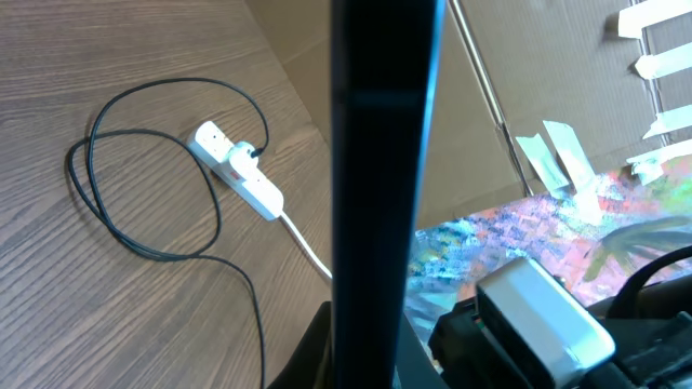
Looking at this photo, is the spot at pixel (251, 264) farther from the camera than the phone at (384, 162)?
yes
